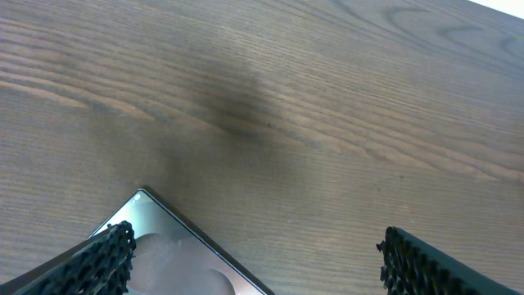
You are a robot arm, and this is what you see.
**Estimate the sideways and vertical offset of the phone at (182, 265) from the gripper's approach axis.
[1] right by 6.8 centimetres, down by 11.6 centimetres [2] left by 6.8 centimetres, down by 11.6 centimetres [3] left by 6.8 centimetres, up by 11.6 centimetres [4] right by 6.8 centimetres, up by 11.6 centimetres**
2

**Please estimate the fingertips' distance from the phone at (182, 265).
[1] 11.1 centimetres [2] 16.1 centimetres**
2

